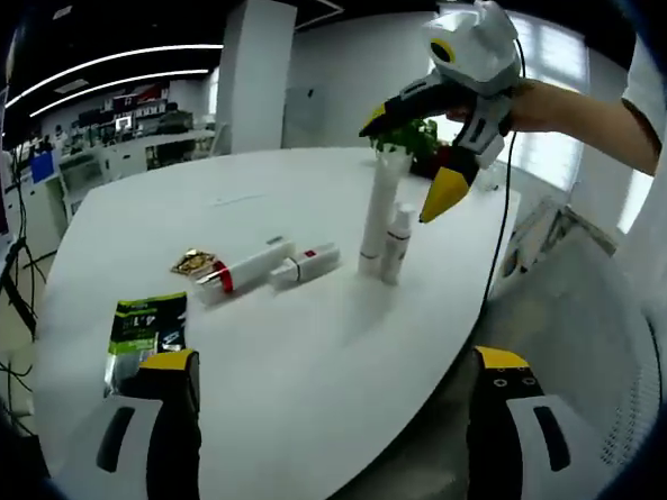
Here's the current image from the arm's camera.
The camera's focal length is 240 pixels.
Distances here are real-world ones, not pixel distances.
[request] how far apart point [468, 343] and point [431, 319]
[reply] 0.067 metres.
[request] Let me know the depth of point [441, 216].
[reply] 0.647 metres.
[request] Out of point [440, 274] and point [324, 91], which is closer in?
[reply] Point [440, 274].
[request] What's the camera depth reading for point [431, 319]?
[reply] 0.302 metres.
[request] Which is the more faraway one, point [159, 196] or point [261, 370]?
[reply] Point [159, 196].
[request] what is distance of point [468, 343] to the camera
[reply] 0.275 metres.
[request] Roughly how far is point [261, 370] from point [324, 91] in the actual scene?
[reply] 3.550 metres.
